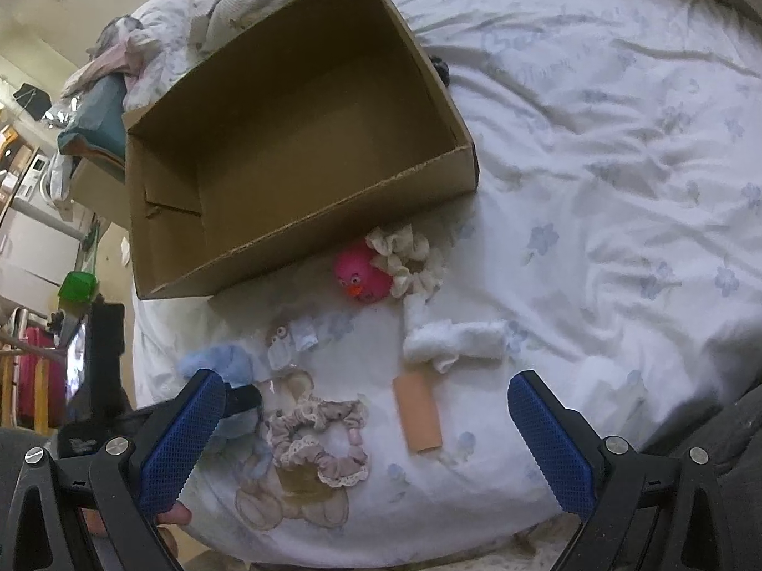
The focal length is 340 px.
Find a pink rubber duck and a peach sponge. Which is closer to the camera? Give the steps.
Pink rubber duck: pixel (363, 274), depth: about 22.9 cm
Peach sponge: pixel (418, 417), depth: about 20.0 cm
Depths: 20.0 < 22.9
Answer: peach sponge
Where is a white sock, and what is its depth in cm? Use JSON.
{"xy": [455, 345], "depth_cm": 18.6}
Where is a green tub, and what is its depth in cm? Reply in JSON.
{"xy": [76, 287], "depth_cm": 151.1}
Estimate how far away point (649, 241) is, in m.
0.171
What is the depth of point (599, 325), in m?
0.174
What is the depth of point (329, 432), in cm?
22.3
